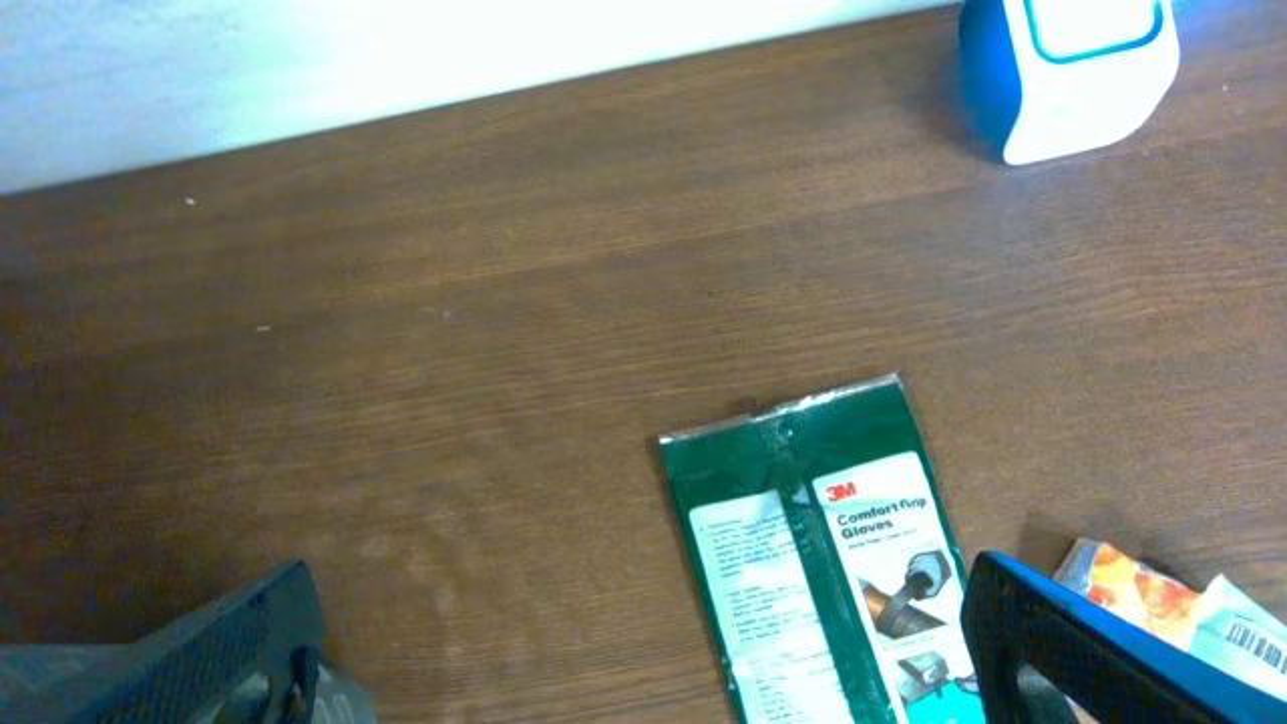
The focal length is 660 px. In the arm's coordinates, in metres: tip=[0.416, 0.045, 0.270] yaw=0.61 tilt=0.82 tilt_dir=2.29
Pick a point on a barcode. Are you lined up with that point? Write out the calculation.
Barcode: at (1243, 636)
Going straight down, the gripper lands at: (697, 602)
Gap right in the picture ≈ 0.256 m
Gap up in the picture ≈ -0.013 m
Picture right, in the arm's axes = (cos(yaw), sin(yaw)) = (cos(0.61), sin(0.61)) = (0.820, 0.573)
Picture up, in the arm's axes = (-sin(yaw), cos(yaw)) = (-0.573, 0.820)
Move = gap right × picture right + gap up × picture up = 0.256 × (0.820, 0.573) + (-0.013) × (-0.573, 0.820) = (0.217, 0.136) m
New position = tip + move = (0.416, 0.045) + (0.217, 0.136) = (0.633, 0.181) m
Length of the move = √(0.217² + 0.136²) = 0.256 m
Lined up (within 0.02 m)? 0.256 ≥ 0.02, so no
